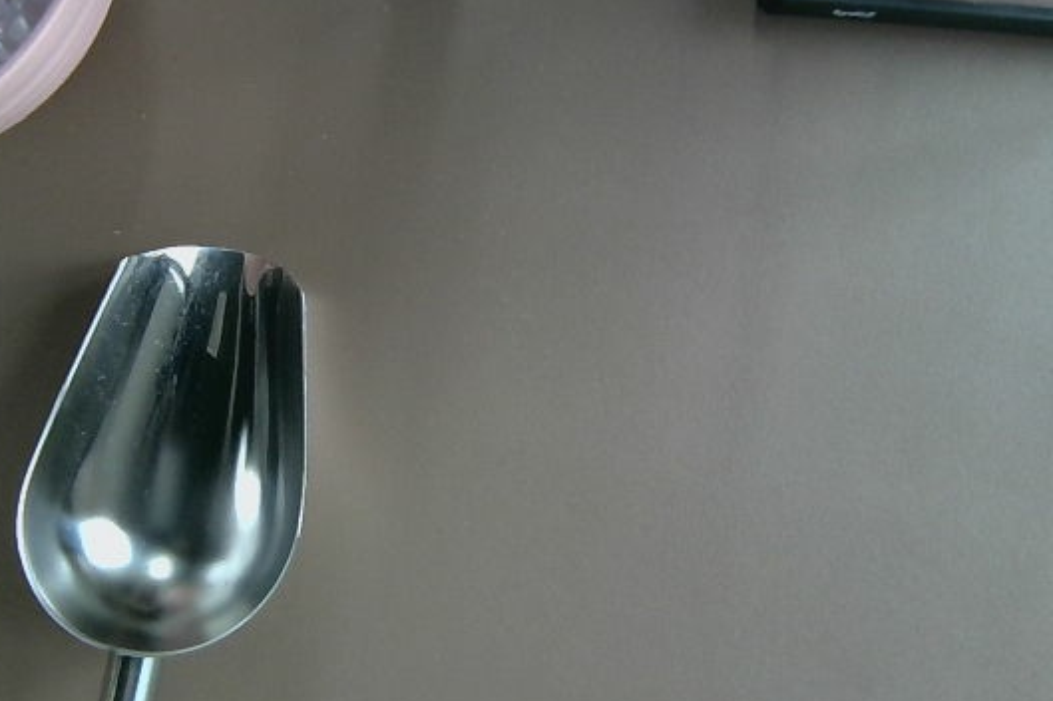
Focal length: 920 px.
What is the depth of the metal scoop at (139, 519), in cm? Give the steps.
True size ≈ 9.6 cm
Endpoints: (26, 472), (280, 579)
Size in pixels = √((280 − 26)² + (579 − 472)²) = 276 px
Distance from the camera = focal length × true size / size in pixels = 920 × 9.6 / 276 = 32.0 cm
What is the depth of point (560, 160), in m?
0.360
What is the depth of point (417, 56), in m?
0.362
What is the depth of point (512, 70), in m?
0.362
